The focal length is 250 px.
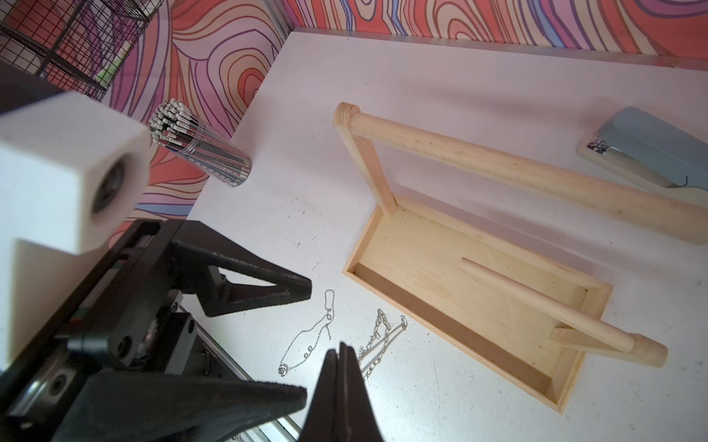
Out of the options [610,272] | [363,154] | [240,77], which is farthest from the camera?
[240,77]

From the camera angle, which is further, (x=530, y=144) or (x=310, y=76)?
(x=310, y=76)

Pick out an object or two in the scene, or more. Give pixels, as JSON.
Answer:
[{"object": "blue-grey stapler", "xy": [651, 150]}]

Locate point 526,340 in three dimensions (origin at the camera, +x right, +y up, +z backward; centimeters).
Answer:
(24.3, -14.8, -32.7)

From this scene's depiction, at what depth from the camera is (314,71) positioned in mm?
607

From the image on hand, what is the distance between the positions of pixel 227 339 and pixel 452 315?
412mm

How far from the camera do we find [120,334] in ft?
0.323

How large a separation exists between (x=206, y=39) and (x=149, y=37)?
11.9 cm

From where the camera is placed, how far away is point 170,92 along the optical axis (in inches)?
21.60

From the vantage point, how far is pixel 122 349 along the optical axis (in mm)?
102

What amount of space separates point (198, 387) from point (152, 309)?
4.8cm

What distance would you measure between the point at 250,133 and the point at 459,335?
1.962ft

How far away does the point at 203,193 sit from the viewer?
2.031 feet

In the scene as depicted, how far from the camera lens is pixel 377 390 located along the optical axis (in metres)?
0.371

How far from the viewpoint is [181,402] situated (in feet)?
0.293

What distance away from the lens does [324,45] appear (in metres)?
0.619

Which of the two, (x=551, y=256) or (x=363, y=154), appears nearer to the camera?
(x=363, y=154)

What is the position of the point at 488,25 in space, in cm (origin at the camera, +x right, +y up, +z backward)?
(27.7, 34.2, -46.5)
